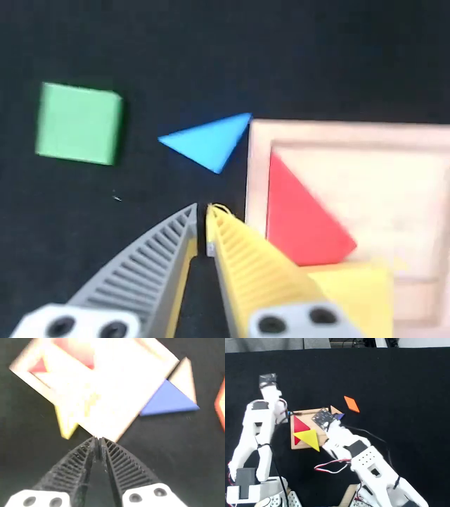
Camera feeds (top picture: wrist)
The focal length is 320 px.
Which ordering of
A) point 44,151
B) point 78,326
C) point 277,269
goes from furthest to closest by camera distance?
point 44,151 > point 277,269 > point 78,326

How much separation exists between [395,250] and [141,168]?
0.142 meters

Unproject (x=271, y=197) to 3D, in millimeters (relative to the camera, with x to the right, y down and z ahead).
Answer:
(28, 16, 164)

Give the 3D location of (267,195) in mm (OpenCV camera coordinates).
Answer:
(26, 15, 164)

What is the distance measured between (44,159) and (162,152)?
60mm

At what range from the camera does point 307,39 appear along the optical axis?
0.530ft

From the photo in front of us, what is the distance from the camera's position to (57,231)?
16.6 cm

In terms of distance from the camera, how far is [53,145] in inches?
6.08

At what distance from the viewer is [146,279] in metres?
0.089

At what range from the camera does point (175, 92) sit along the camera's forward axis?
16.1 centimetres

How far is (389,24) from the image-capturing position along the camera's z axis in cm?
16.2

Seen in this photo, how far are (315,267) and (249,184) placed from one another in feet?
0.175

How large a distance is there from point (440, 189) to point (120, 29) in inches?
7.20

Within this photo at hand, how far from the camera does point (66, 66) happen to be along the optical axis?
0.158 m

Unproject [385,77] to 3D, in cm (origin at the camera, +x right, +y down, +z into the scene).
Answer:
(8.6, -4.5, 16.5)

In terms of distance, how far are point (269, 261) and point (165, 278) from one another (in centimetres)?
3.1

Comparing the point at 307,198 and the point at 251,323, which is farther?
the point at 307,198

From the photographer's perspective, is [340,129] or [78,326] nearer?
[78,326]

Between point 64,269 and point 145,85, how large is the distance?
0.343 ft

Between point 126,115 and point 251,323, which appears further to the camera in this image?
point 126,115

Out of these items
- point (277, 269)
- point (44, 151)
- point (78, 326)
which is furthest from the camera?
point (44, 151)

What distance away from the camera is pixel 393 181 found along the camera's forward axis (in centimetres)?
16.8

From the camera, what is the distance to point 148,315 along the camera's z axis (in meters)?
0.077
